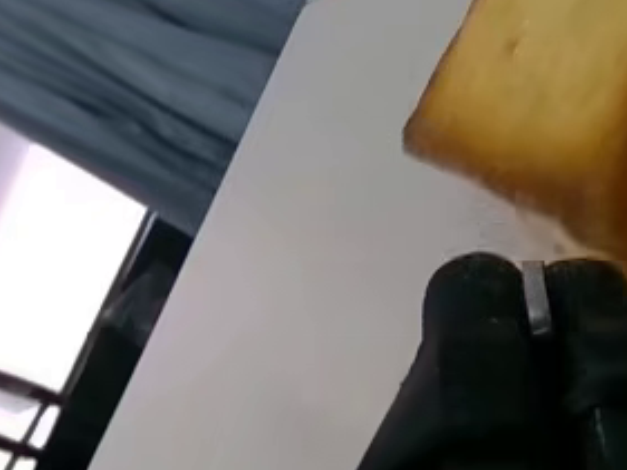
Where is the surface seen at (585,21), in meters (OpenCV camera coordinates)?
(0.060, -0.048, 0.189)

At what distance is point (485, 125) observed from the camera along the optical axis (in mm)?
214

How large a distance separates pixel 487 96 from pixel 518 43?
0.016 m

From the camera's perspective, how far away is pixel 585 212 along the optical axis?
0.169m

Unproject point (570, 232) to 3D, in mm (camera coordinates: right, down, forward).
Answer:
(53, 0, 177)

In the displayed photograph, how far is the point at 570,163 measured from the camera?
0.172m

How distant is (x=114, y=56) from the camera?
1.382 meters

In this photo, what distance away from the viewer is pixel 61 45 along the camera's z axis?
4.501 ft

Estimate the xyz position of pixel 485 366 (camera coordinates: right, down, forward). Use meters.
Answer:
(0.014, 0.011, 0.072)

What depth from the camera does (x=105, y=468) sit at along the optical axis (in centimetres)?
58.7

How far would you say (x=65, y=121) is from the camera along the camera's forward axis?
1.374m

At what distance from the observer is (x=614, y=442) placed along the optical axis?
6.3 cm

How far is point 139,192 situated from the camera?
55.31 inches
